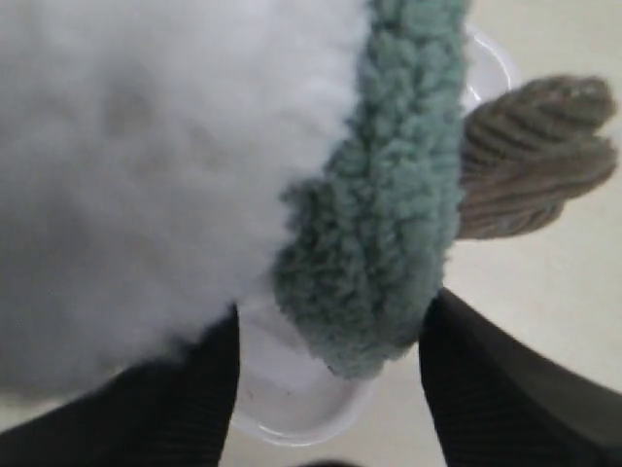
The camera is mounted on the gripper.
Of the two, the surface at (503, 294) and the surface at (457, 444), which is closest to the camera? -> surface at (457, 444)
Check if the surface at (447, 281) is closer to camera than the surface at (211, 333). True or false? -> false
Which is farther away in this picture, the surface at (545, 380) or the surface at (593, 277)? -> surface at (593, 277)
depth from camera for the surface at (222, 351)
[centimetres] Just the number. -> 10.1
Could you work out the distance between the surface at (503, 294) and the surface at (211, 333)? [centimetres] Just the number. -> 17.2
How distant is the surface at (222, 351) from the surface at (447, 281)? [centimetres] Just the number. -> 14.6
